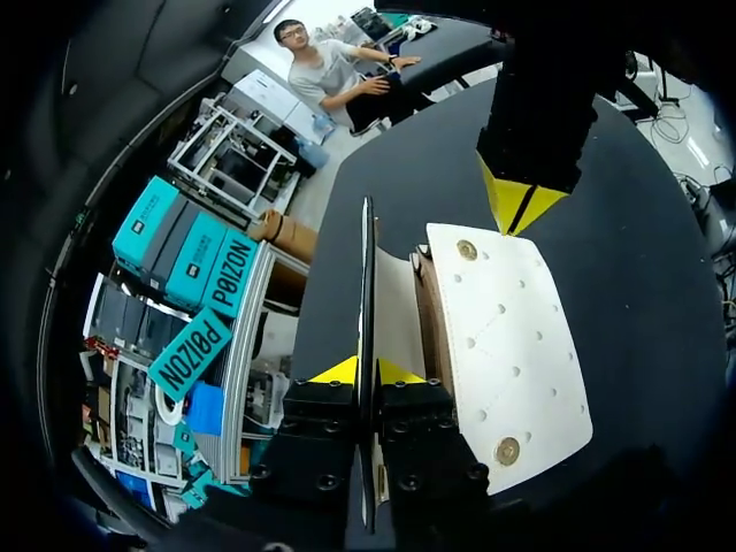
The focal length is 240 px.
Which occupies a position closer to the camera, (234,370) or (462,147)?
(462,147)

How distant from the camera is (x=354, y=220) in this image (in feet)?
1.632

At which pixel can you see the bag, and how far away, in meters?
[506, 357], 0.135 meters

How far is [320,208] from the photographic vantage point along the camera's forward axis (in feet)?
8.521

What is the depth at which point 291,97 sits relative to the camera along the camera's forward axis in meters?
3.547

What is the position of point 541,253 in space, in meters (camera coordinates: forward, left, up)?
(0.218, -0.191, 0.022)

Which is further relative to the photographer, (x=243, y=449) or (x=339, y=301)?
(x=243, y=449)

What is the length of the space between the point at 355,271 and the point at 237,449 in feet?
2.576

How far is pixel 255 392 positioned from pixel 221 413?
0.554m

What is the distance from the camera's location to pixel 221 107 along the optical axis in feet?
8.933

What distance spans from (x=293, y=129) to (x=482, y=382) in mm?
4125

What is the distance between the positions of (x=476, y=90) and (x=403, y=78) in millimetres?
514

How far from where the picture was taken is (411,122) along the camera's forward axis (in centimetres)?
52.5

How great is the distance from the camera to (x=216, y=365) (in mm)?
751

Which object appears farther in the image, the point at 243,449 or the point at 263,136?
the point at 263,136

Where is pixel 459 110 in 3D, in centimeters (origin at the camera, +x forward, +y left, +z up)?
(41.7, -20.0, 35.4)

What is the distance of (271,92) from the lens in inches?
127.31

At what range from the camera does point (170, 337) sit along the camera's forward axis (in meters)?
0.804
